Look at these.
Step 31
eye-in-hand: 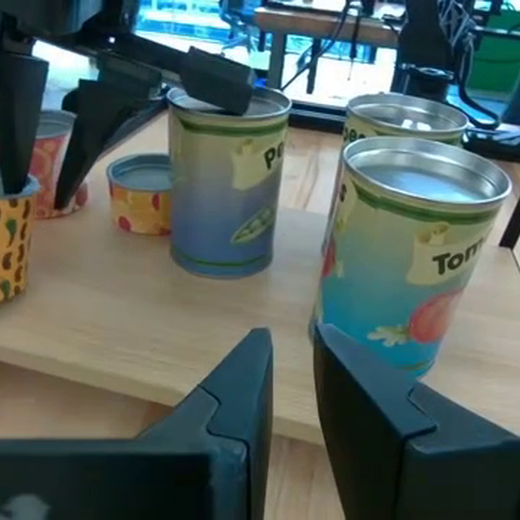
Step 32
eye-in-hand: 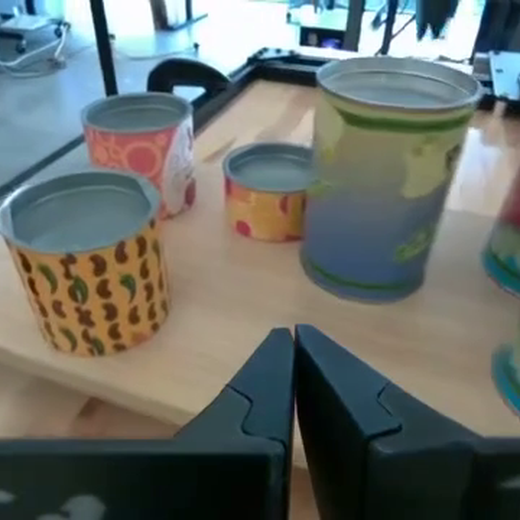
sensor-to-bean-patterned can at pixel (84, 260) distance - 7.0 in
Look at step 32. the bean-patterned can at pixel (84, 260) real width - 2.3 in
